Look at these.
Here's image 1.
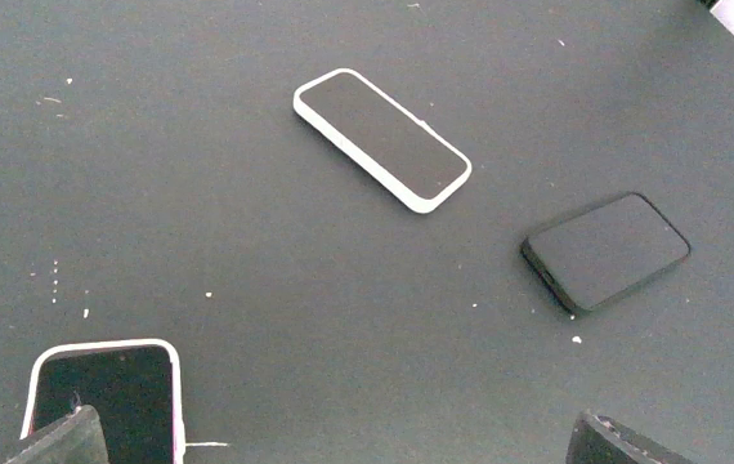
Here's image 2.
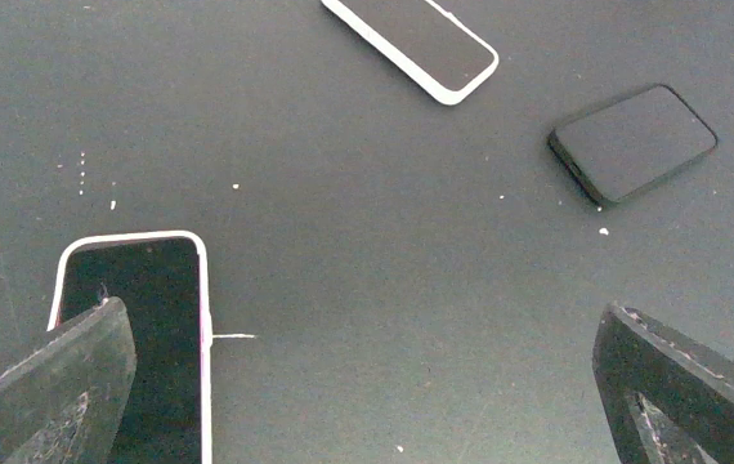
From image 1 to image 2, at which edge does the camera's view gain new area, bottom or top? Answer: bottom
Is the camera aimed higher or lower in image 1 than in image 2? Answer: higher
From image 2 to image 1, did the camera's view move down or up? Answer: up
